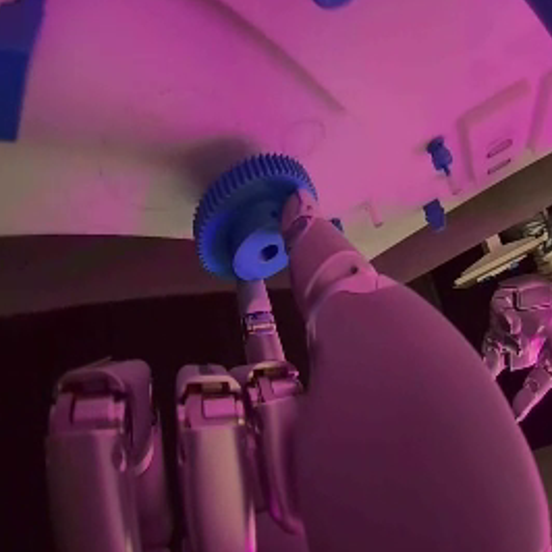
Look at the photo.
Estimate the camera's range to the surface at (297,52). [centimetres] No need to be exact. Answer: 8 cm
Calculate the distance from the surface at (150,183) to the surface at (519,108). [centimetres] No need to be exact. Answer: 22 cm
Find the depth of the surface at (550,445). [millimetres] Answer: 1532 mm
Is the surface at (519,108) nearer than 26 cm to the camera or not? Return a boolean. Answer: true
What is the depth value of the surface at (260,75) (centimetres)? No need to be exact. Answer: 10 cm
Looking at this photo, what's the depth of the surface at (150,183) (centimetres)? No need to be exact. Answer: 13 cm
